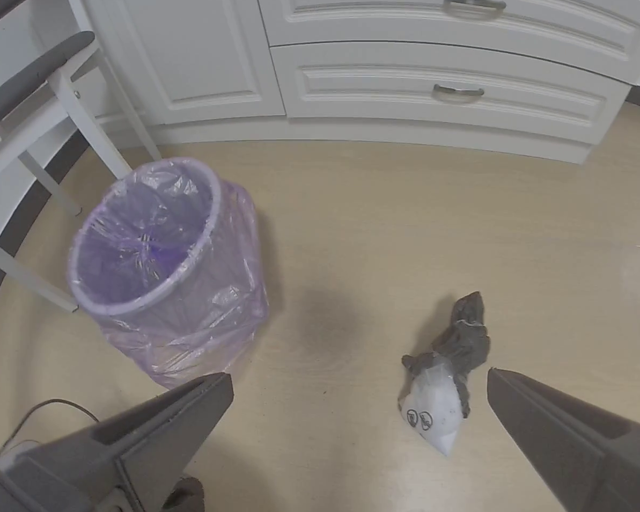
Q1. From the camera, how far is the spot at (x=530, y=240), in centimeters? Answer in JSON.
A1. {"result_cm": 46.6}

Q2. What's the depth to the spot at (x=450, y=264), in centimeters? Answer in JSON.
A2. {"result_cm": 47.5}

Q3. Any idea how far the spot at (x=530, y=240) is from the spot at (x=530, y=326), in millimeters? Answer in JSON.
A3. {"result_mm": 184}

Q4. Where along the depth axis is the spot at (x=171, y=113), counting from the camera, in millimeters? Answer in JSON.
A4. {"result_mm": 700}

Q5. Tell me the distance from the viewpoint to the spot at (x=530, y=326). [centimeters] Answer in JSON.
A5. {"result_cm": 39.0}

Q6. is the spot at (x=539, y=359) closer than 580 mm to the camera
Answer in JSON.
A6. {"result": true}

